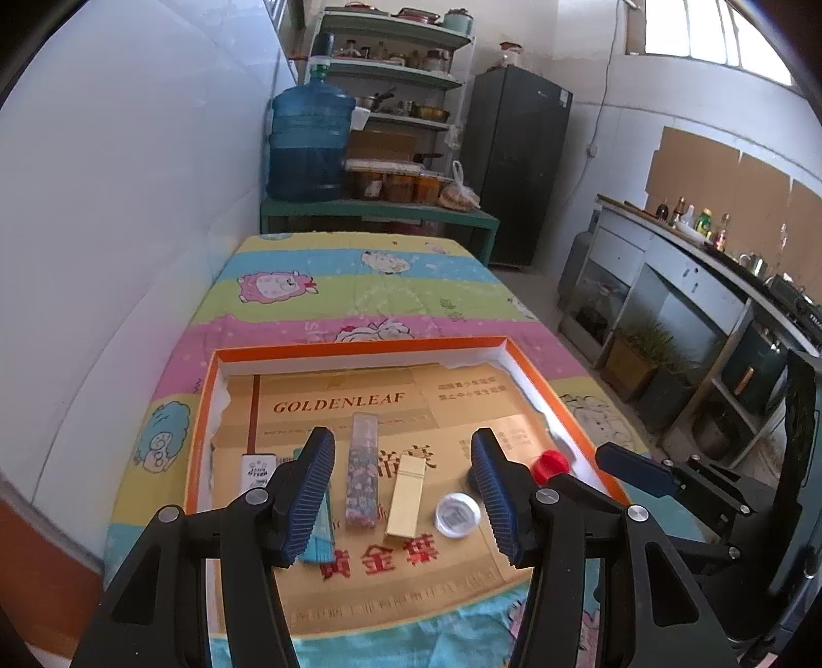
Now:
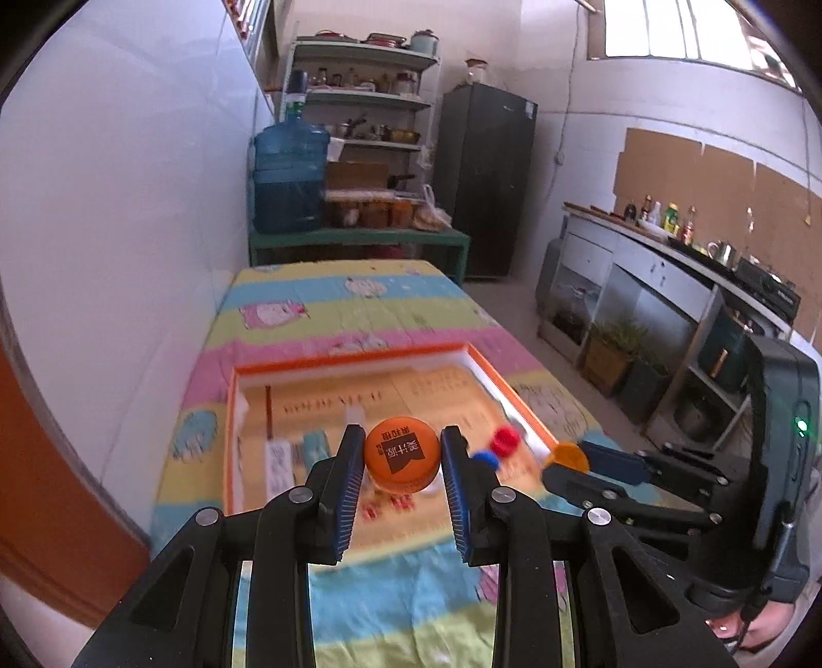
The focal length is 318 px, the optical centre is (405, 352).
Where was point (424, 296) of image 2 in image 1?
[451, 277]
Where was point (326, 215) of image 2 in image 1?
[346, 185]
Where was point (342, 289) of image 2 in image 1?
[359, 262]
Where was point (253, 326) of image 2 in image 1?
[249, 299]
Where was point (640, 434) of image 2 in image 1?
[656, 445]
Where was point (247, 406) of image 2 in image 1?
[229, 400]
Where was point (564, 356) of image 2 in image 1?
[584, 355]
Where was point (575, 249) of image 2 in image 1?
[605, 245]
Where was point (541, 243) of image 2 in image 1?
[567, 235]
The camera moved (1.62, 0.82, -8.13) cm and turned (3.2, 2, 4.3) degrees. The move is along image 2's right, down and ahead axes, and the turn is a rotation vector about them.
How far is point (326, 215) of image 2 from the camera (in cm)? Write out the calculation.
In image 1: (346, 185)
Lens distortion: too large to triangulate
Depth ≈ 105.7 cm
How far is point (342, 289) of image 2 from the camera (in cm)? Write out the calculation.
In image 1: (359, 262)
Lens distortion: small
Corrected for the turn = (359, 262) rotated by (-3.2, -2, -4.3) degrees = (342, 284)
Parallax in y = 284 − 289 = -5 px, too small to triangulate
Depth ≈ 62.1 cm
